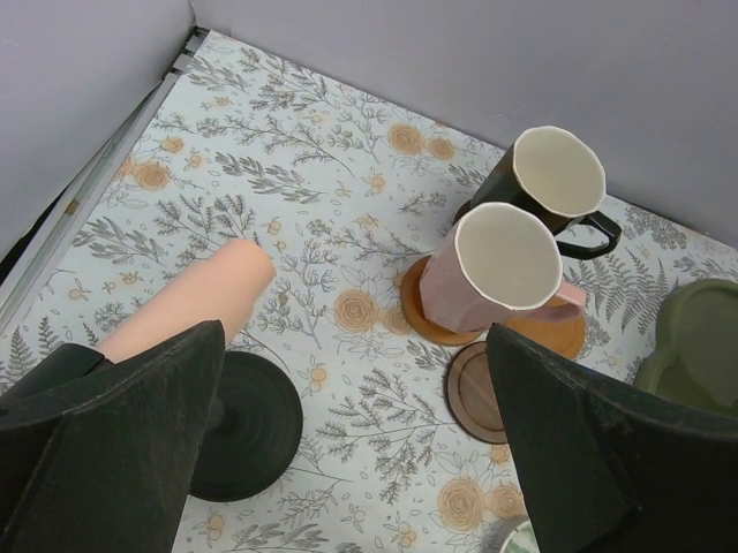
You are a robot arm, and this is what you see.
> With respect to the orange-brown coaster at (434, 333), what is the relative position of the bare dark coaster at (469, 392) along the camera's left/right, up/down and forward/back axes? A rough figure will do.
3 cm to the right; 5 cm down; 1 cm back
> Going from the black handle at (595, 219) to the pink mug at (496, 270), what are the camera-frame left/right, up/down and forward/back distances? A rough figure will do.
8 cm to the left; 4 cm down; 1 cm back
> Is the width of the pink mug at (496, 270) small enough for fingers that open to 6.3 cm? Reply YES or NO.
NO
